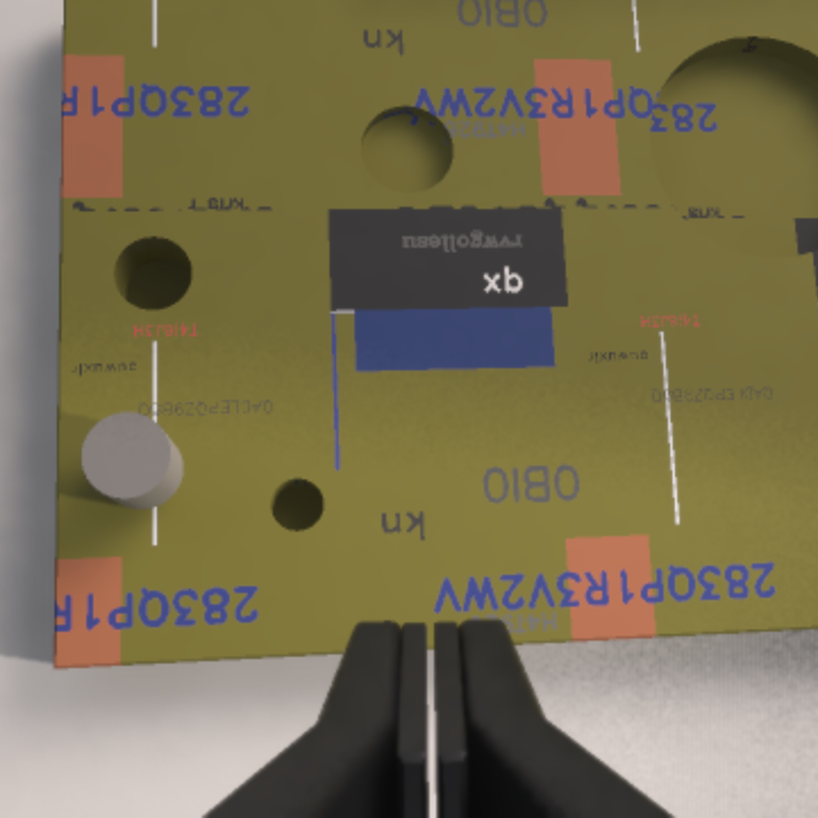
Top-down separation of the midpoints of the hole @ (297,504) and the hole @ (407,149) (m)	0.065
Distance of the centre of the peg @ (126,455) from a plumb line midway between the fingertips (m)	0.051
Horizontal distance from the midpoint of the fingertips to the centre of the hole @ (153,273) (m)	0.076
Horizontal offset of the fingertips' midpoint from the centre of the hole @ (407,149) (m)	0.089
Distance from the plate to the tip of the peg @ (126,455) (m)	0.016
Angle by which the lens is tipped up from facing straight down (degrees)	12
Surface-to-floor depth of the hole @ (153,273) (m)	0.012
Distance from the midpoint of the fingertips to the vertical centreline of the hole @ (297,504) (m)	0.030
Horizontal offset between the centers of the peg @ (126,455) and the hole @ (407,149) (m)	0.071
